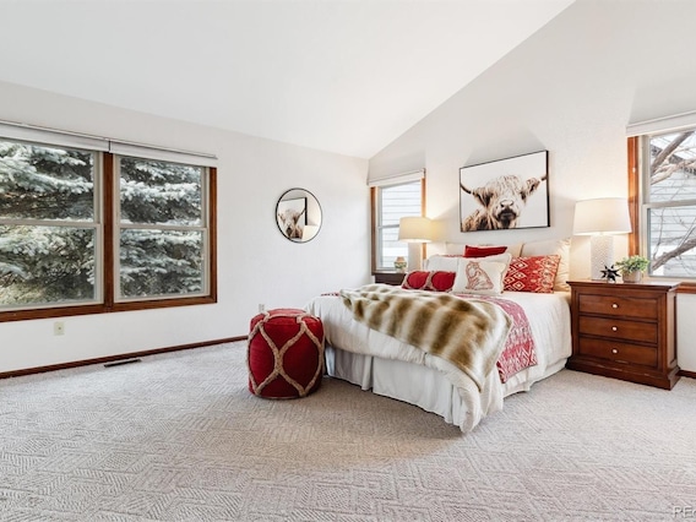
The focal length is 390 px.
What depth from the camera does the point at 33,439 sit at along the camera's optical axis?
2.12 meters

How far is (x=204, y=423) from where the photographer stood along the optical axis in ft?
7.50

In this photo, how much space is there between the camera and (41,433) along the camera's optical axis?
219 centimetres

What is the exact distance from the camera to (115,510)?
1.52 metres

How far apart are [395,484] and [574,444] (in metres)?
0.99

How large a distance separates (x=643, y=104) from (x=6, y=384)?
5452 millimetres

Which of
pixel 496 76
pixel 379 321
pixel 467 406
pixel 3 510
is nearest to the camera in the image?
pixel 3 510

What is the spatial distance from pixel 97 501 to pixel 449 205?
411cm

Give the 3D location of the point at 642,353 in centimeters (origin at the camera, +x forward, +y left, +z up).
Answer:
(282, -216, -68)

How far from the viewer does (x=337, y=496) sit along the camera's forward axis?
1.57 meters

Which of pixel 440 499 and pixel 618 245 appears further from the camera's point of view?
pixel 618 245

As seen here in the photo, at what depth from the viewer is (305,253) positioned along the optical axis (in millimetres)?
4988

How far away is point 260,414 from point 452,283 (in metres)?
1.99

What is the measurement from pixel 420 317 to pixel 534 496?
107cm

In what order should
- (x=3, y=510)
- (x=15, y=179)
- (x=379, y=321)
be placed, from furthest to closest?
(x=15, y=179) > (x=379, y=321) > (x=3, y=510)

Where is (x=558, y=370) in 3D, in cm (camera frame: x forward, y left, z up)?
(314, -170, -89)

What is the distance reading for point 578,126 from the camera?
11.6ft

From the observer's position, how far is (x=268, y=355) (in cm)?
261

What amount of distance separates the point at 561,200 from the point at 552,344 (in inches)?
59.5

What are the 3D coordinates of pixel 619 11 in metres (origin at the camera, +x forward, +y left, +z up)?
(3.25, -2.29, 2.10)

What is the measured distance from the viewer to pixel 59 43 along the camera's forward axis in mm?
2934

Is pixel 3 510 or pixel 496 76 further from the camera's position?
pixel 496 76
